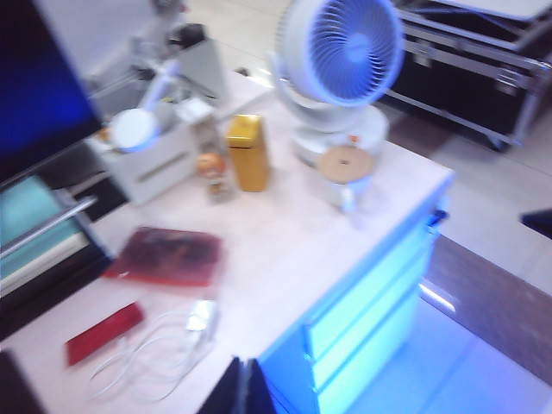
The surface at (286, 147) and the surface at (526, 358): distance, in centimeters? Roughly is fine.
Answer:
Around 105 centimeters.
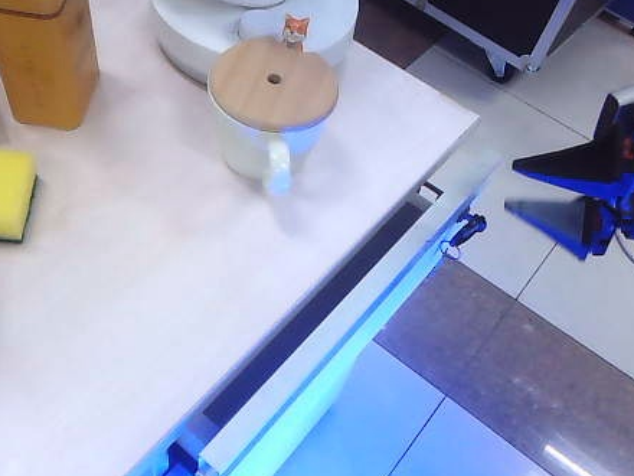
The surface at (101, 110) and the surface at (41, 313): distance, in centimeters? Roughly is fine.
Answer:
Around 21 centimeters.
